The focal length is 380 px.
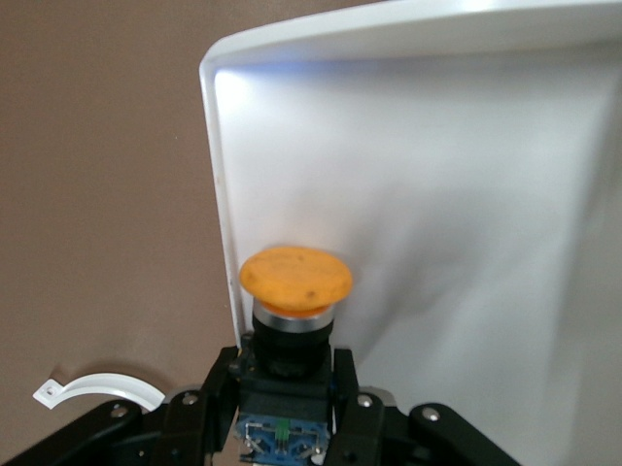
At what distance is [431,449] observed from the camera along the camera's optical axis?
0.099 meters

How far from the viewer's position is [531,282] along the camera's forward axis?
169 millimetres

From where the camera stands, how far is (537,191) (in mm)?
153

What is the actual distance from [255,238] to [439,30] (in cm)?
10.0

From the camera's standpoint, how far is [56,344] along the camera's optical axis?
413 mm

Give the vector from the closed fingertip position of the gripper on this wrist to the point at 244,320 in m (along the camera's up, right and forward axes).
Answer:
(0.020, -0.021, 0.007)

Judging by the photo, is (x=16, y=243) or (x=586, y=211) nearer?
(x=586, y=211)

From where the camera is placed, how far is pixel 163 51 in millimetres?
327

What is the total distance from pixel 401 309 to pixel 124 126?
1.006 ft

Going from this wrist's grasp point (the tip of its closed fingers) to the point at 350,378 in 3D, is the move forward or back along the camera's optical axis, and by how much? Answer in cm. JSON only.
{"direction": "back", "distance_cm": 3.1}

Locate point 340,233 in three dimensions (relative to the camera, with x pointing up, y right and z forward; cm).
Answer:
(0.0, 1.1, 15.8)

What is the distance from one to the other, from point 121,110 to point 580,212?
0.357 meters

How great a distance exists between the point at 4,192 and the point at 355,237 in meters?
0.381

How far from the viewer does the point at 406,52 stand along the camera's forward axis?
12.4 centimetres

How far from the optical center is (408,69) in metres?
0.133

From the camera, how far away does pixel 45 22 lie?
12.58 inches

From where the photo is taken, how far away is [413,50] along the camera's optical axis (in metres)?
0.123

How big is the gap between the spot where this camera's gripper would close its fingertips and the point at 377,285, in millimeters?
54

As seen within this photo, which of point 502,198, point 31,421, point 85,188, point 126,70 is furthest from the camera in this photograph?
point 31,421

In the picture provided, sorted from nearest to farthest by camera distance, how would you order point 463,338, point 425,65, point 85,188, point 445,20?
1. point 445,20
2. point 425,65
3. point 463,338
4. point 85,188

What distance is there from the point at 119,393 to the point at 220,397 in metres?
0.359

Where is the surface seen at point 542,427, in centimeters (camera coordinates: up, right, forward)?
(-9.8, 11.6, 18.8)

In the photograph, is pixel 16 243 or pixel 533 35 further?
pixel 16 243

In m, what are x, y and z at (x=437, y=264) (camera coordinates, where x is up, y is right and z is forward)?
(-0.013, 0.054, 0.164)

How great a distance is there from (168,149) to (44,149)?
0.387 ft

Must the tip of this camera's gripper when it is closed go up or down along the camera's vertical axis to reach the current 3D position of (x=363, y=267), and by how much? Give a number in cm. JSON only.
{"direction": "up", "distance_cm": 4.5}

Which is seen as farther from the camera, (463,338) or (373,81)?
(463,338)
